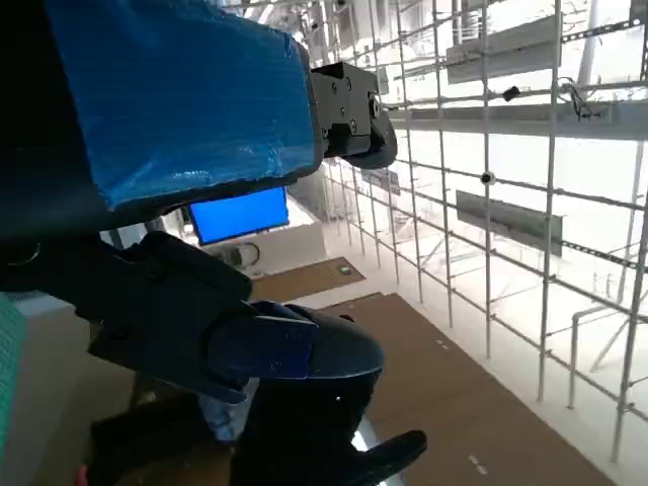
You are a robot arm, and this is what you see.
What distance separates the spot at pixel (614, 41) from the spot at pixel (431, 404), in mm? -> distance from the spot at pixel (614, 41) to the spot at pixel (431, 404) is roughly 2293 millimetres
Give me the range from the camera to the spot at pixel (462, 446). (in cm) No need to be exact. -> The spot at pixel (462, 446) has a depth from the camera of 225 centimetres.
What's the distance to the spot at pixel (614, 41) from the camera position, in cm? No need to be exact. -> Relative to the camera, the spot at pixel (614, 41) sits at a depth of 205 centimetres.
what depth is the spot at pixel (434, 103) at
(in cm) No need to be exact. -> In camera coordinates, the spot at pixel (434, 103) has a depth of 351 centimetres.
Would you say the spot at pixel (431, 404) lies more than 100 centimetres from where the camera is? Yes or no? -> yes
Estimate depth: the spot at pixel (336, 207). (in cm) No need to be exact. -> From the viewpoint of this photo, the spot at pixel (336, 207) is 538 centimetres away.
